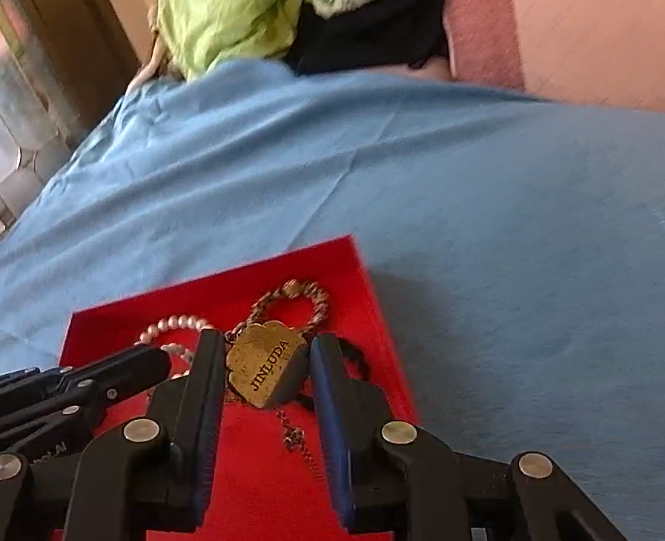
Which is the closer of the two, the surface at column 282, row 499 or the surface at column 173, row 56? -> surface at column 282, row 499
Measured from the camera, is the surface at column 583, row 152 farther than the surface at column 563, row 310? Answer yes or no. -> Yes
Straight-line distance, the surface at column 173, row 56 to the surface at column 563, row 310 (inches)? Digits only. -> 29
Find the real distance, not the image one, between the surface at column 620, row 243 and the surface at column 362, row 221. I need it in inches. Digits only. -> 9
